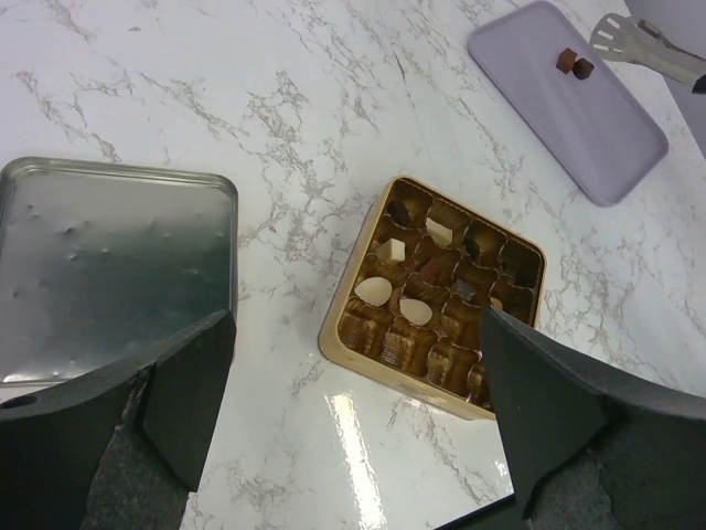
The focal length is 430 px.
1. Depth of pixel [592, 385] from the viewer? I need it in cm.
About 8.1 centimeters.
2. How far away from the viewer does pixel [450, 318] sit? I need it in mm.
About 414 millimeters.
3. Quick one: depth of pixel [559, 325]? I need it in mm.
About 487 millimeters.
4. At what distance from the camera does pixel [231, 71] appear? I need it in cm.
About 45.5 centimeters.
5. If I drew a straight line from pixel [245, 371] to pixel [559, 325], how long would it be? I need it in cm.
About 34.7 centimeters.
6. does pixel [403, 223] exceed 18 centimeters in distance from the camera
Yep.
